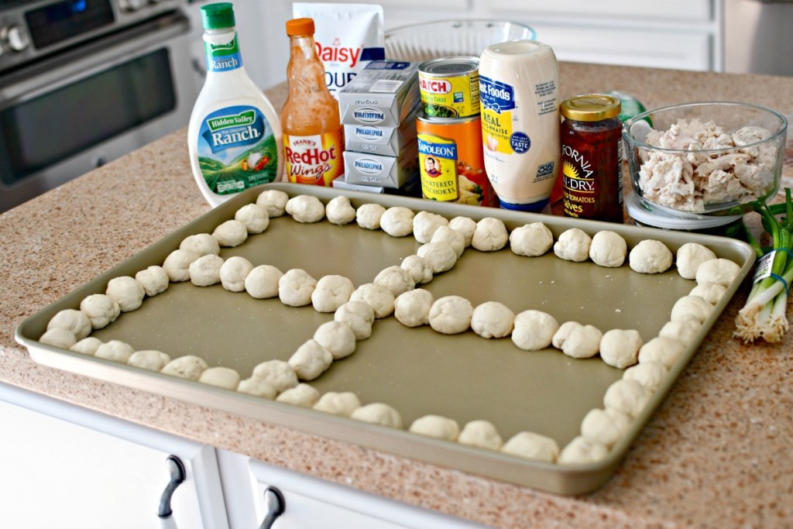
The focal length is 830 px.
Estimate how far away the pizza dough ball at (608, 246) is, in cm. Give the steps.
Edge pixels: (589, 249), (627, 249)
Actual size ~ 4.1 cm
Apparent size = 627 - 589 = 38 px
Depth = focal length * actual size / apparent size = 830 * 4.1 / 38 = 89.6 cm
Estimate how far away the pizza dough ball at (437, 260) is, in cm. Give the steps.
Edge pixels: (426, 243), (450, 269)
Actual size ~ 4.1 cm
Apparent size = sqrt((450 - 426)**2 + (269 - 243)**2) = 35 px
Depth = focal length * actual size / apparent size = 830 * 4.1 / 35 = 97.2 cm
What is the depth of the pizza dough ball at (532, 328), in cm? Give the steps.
Edge pixels: (512, 330), (557, 329)
Actual size ~ 4.3 cm
Apparent size = sqrt((557 - 512)**2 + (330 - 329)**2) = 45 px
Depth = focal length * actual size / apparent size = 830 * 4.3 / 45 = 79.3 cm
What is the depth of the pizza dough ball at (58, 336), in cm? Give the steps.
Edge pixels: (43, 333), (76, 341)
Actual size ~ 3.5 cm
Apparent size = sqrt((76 - 43)**2 + (341 - 333)**2) = 34 px
Depth = focal length * actual size / apparent size = 830 * 3.5 / 34 = 85.4 cm
